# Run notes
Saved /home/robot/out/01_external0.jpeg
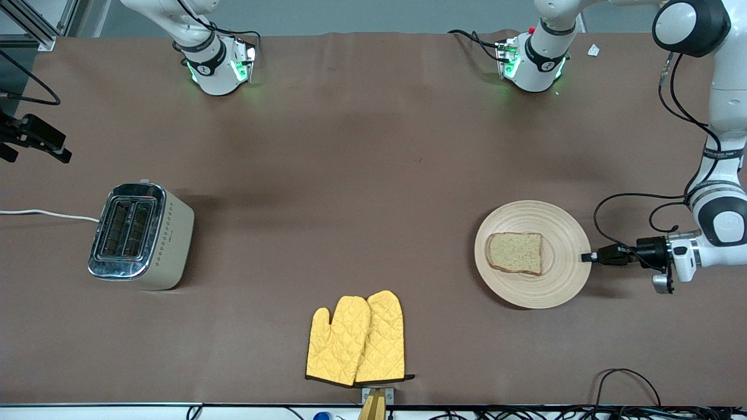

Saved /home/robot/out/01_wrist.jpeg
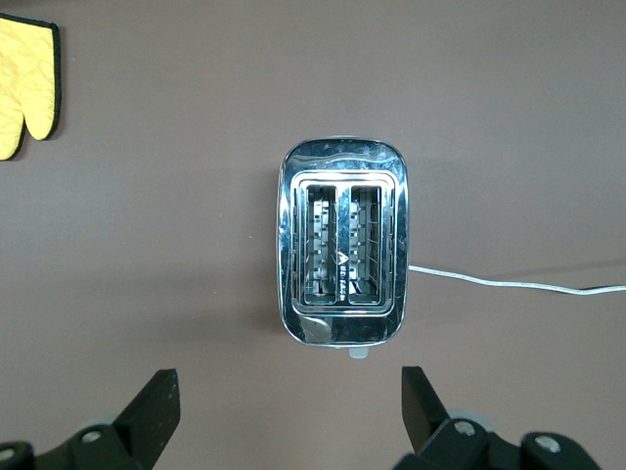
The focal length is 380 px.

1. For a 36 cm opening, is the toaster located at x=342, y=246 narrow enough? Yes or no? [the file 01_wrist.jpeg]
yes
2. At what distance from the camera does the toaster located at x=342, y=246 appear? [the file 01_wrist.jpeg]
Close to 44.2 cm.
